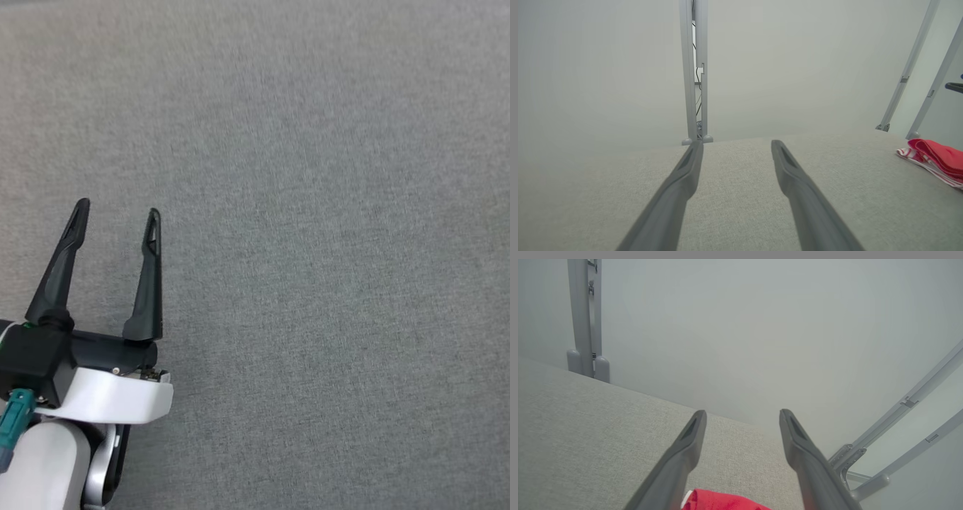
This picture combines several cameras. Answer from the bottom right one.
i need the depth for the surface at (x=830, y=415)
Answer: 627 millimeters
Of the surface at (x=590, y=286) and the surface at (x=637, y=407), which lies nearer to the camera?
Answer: The surface at (x=637, y=407)
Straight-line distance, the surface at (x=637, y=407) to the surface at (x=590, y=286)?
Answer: 373 millimeters
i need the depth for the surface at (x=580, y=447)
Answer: 195 millimeters
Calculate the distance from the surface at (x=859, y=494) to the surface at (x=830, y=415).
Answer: 362 millimeters
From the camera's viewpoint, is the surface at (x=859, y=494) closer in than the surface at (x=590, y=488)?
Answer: No
